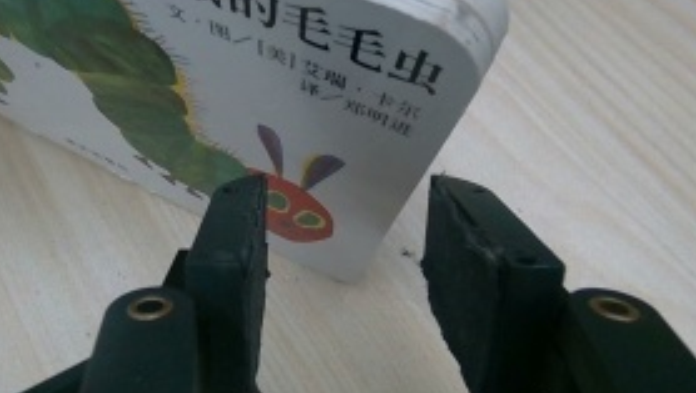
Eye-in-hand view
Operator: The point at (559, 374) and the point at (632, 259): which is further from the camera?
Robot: That's the point at (632, 259).
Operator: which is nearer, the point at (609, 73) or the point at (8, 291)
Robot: The point at (8, 291) is in front.
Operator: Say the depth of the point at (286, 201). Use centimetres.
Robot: It's 14.7 centimeters away.
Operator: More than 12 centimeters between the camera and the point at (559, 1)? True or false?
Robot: True.
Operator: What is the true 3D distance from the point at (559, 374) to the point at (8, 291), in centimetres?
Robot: My estimate is 17.6 centimeters.
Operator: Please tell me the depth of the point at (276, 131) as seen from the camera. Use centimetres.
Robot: Approximately 10.8 centimeters.
